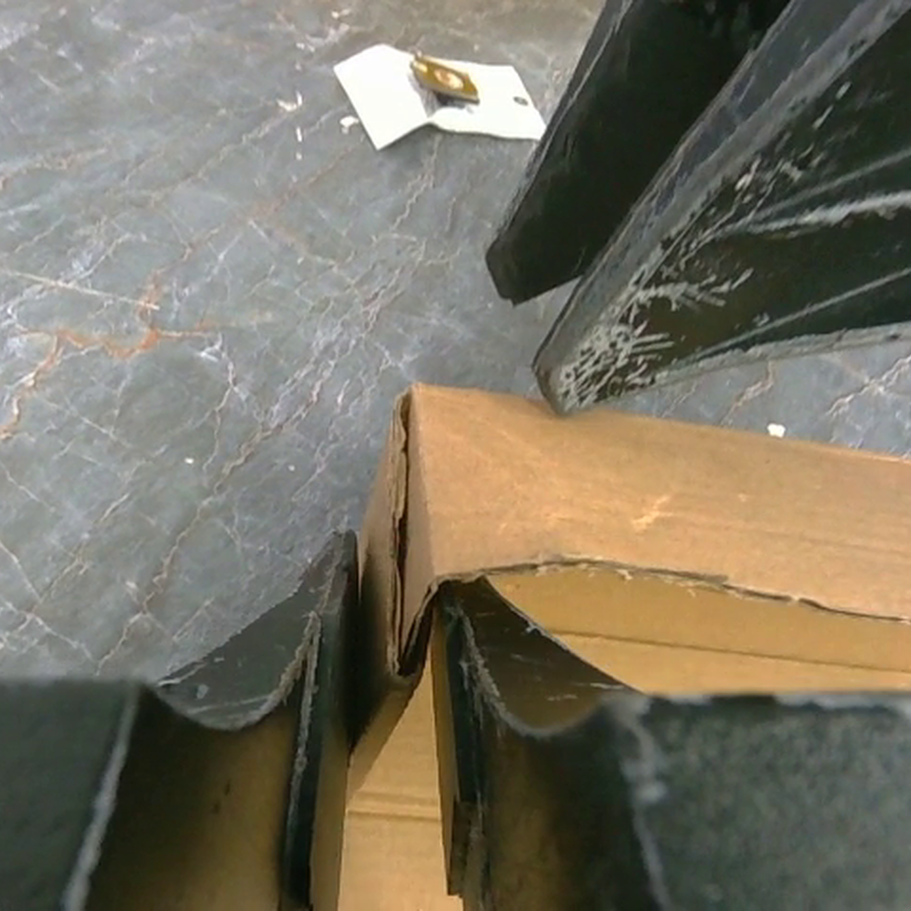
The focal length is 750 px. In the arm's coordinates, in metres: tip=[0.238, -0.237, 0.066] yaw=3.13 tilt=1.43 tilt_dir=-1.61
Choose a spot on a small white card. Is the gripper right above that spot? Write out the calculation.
Small white card: pixel (395, 105)
Spot straight below the gripper: (392, 554)
Gap right in the picture ≈ 0.008 m
Gap up in the picture ≈ 0.219 m
Picture right, in the arm's axes = (cos(yaw), sin(yaw)) = (cos(3.13), sin(3.13)) = (-1.000, 0.012)
Picture up, in the arm's axes = (-sin(yaw), cos(yaw)) = (-0.012, -1.000)
Move = gap right · picture right + gap up · picture up = 0.008 · (-1.000, 0.012) + 0.219 · (-0.012, -1.000) = (-0.011, -0.219) m
Target = tip + move = (0.238, -0.237) + (-0.011, -0.219) = (0.227, -0.456) m
Length of the move = √((-0.011)² + (-0.219)²) = 0.219 m
Lined up (within 0.02 m)? 0.219 ≥ 0.02, so no
